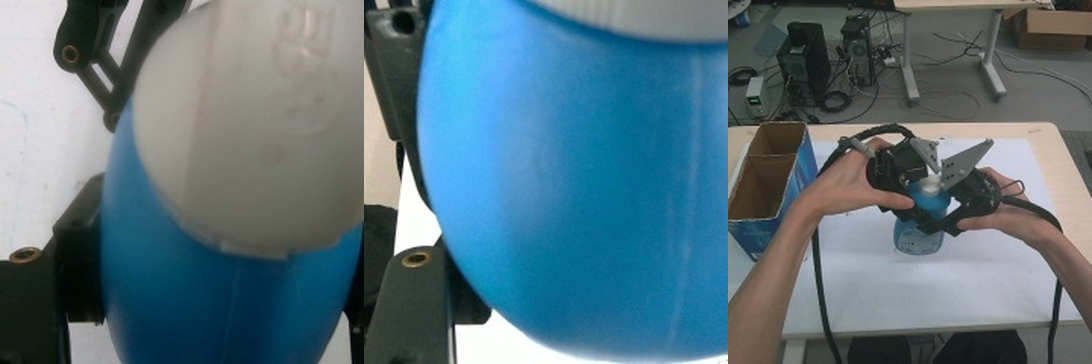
Tell me how far into the scene the rounded blue wall at (640, 183) sits, measured from the camera. In centimeters, please. Return JSON. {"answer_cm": 5.0}
depth from camera for the spot at pixel (684, 189)
In centimeters, please. Return JSON. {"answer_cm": 5.0}
Is the spot at pixel (373, 270) at a shallower depth than the spot at pixel (569, 25)? Return JSON. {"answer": false}
Measure the straight-line distance from the spot at pixel (684, 189) to the rounded blue wall at (640, 183). In centimeters, please. Return JSON. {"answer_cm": 0.7}
So how far is the spot at pixel (537, 326) from the spot at pixel (716, 158)? In centimeters, please. Return JSON. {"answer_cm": 4.4}
What's the depth to the spot at pixel (716, 158)? In centimeters, please. Return JSON. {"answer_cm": 4.8}
Which is nearest the camera out of the spot at pixel (537, 326) and the spot at pixel (402, 214)? Return JSON. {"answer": "spot at pixel (537, 326)"}
